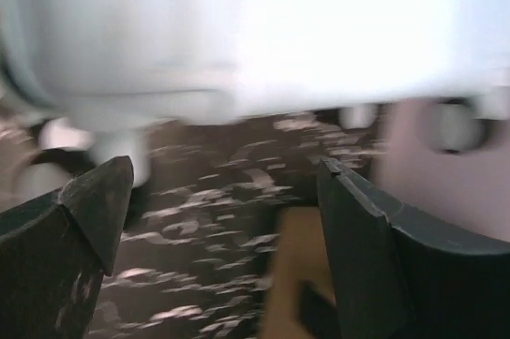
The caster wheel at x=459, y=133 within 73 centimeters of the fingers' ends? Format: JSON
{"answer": true}

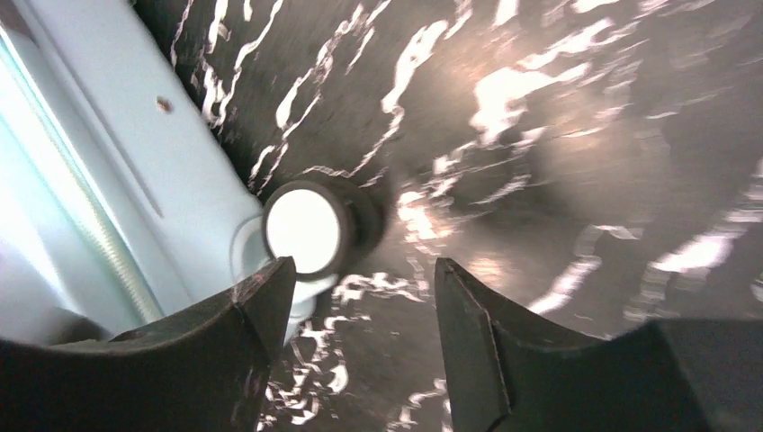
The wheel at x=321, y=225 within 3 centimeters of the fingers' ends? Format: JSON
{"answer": false}

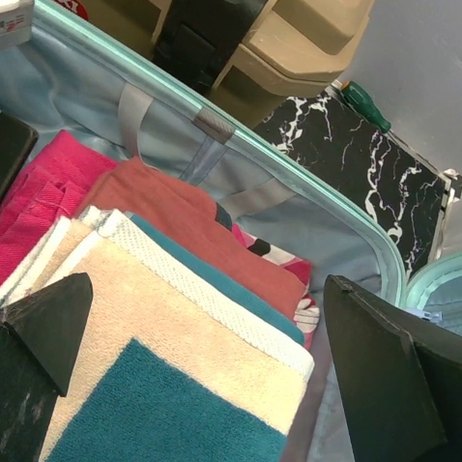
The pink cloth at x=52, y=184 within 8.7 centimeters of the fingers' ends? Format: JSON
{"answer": false}

